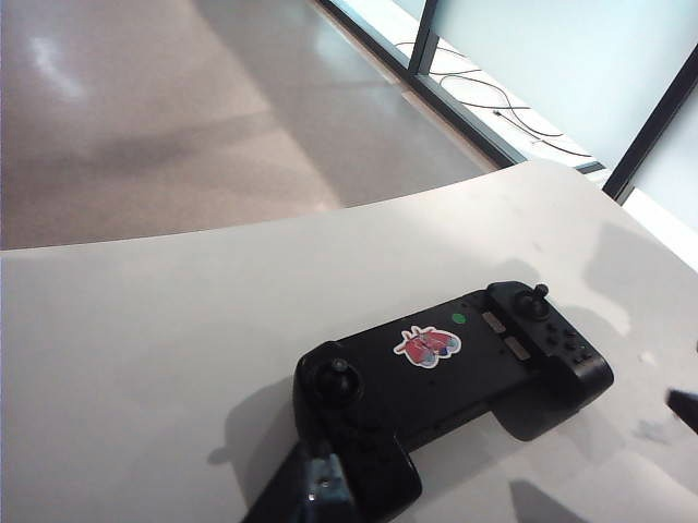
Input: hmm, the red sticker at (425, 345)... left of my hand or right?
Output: right
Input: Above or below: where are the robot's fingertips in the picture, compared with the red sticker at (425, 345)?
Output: below
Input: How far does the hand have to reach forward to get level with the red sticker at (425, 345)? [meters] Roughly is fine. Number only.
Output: 0.21
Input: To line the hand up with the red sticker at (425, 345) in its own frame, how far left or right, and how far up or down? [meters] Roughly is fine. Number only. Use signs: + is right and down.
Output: [0.06, 0.14]
